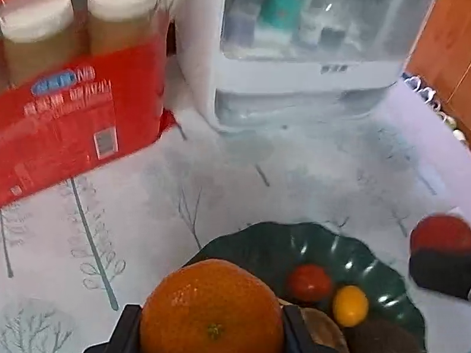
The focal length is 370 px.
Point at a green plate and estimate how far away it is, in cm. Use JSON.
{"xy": [268, 251], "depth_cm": 31.2}
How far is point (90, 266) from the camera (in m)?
0.313
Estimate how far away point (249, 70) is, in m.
0.307
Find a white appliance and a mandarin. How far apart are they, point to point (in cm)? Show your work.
White appliance: pixel (302, 10), depth ≈ 29.1 cm
Mandarin: pixel (209, 328), depth ≈ 9.5 cm
Offset in the image plane ≈ 24.4 cm
Depth offset = 29.1 − 9.5 = 19.6 cm
Straight-line distance = √(offset in the image plane² + depth offset²) = √(24.4² + 19.6²) = 31.3 cm
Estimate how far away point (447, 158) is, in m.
0.418
